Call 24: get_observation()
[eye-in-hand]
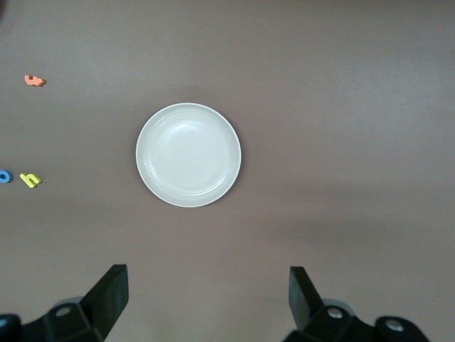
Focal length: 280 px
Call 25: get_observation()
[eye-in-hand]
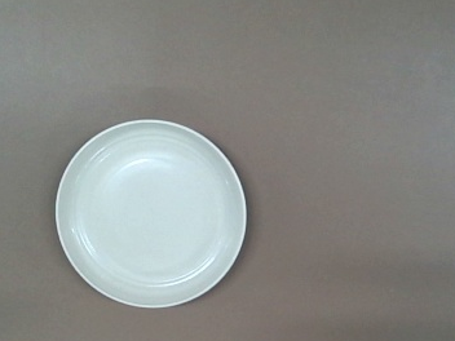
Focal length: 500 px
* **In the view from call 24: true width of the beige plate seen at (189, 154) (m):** 0.200
